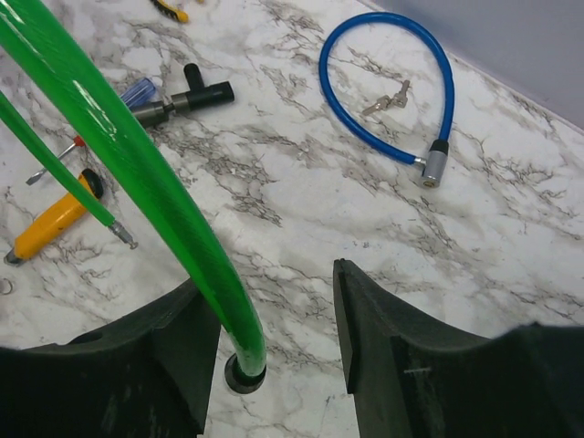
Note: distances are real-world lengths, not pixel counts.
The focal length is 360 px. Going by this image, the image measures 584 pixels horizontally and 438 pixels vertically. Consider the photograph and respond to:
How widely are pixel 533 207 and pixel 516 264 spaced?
0.251ft

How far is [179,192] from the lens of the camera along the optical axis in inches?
3.29

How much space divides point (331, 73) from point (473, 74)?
192 mm

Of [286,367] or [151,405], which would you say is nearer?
[151,405]

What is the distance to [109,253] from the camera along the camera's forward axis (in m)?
0.421

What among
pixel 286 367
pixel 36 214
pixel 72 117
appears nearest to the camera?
pixel 72 117

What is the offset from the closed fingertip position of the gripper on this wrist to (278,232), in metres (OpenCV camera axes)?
(-0.013, -0.007, 0.280)

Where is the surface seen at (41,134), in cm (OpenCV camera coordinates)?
(-32.5, -11.2, 45.3)

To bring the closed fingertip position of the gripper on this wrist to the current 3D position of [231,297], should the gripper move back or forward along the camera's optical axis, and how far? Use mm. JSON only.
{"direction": "back", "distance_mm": 46}

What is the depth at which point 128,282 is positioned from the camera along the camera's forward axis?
16.32 inches

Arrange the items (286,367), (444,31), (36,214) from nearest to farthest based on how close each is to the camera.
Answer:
(286,367)
(36,214)
(444,31)

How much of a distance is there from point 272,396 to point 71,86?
1.272ft

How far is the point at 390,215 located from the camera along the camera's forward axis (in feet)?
1.428

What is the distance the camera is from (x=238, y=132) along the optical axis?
45.6 centimetres

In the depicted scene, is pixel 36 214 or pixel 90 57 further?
pixel 90 57

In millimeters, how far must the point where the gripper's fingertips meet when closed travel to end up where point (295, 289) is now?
273

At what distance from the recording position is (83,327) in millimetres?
404

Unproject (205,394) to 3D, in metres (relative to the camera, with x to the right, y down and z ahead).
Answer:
(-0.028, 0.055, 0.113)

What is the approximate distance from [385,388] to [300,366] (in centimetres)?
35.1

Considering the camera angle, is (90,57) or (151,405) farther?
(90,57)

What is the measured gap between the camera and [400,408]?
64mm

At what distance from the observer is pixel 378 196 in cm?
44.0

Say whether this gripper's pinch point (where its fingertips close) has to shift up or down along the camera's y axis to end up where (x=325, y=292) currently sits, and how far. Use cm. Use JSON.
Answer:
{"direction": "down", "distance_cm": 6.2}

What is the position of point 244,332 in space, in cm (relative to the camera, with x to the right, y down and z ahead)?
(-1.6, 3.4, 11.0)

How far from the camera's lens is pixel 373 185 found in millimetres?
443

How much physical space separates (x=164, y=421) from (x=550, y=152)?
53.7cm

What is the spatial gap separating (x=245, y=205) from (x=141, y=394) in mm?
372
